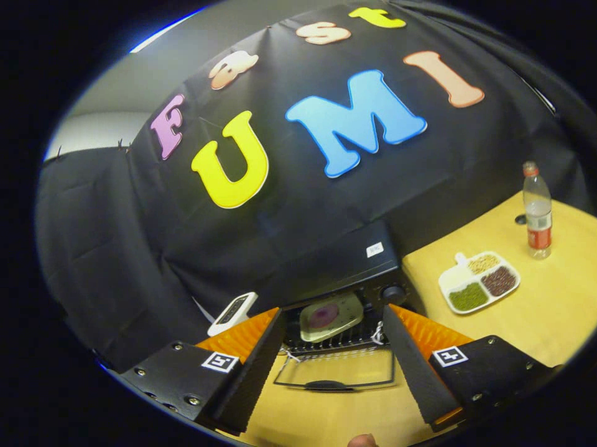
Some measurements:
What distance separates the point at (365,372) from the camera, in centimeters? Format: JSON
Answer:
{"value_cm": 21.6}
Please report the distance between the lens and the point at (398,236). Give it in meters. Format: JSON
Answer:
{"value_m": 0.522}
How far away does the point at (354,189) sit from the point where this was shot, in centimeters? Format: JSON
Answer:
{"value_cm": 51.6}
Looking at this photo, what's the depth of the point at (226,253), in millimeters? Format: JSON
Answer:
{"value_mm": 743}
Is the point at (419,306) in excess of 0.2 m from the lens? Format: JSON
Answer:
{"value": true}
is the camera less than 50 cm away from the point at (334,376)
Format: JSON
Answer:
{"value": true}
